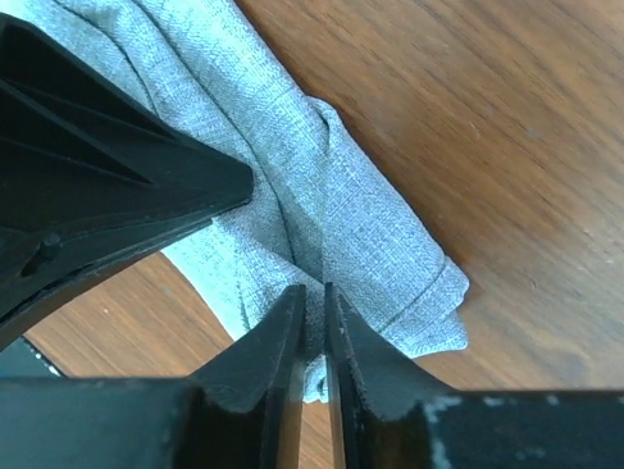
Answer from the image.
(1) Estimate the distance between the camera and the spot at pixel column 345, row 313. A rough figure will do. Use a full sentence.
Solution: The distance from the camera to the spot at pixel column 345, row 313 is 12cm.
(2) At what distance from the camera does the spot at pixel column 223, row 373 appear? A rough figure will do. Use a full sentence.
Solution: The z-distance from the camera to the spot at pixel column 223, row 373 is 8cm.
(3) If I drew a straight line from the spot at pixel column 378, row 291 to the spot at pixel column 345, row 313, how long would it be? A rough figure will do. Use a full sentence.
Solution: The straight-line distance between the spot at pixel column 378, row 291 and the spot at pixel column 345, row 313 is 4cm.
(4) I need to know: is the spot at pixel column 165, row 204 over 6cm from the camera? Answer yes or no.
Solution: Yes.
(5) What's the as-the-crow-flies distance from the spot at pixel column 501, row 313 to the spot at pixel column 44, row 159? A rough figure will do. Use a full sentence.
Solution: As the crow flies, the spot at pixel column 501, row 313 to the spot at pixel column 44, row 159 is 14cm.
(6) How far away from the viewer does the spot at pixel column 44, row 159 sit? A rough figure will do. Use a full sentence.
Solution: The estimated depth of the spot at pixel column 44, row 159 from the camera is 12cm.
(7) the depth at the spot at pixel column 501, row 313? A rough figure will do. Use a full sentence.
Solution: The camera is separated from the spot at pixel column 501, row 313 by 16cm.
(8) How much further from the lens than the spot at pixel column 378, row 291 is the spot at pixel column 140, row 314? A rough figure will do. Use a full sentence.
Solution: Seen from the camera, the spot at pixel column 140, row 314 lies further off than the spot at pixel column 378, row 291 by about 10cm.
